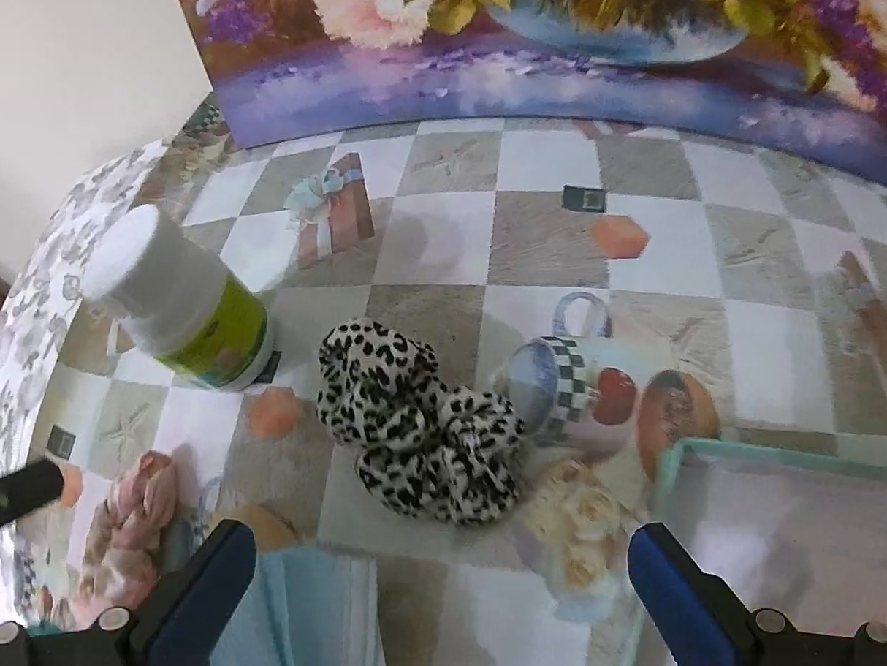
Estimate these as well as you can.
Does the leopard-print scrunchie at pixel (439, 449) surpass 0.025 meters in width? yes
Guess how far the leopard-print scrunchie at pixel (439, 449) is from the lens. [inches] 7.0 inches
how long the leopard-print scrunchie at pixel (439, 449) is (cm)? 9.7 centimeters
